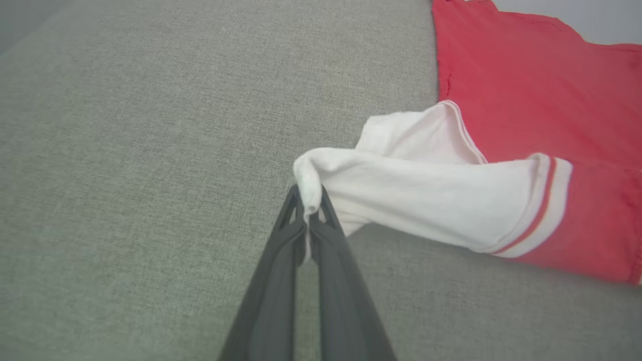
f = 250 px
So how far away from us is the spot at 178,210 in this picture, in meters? 0.138 m
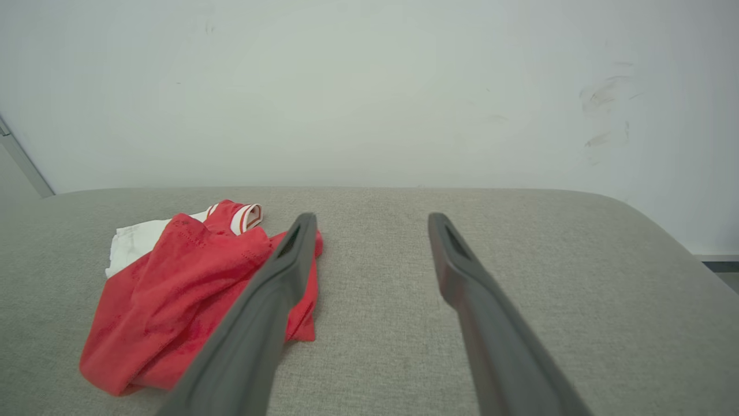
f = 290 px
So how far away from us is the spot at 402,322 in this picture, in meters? 0.244 m
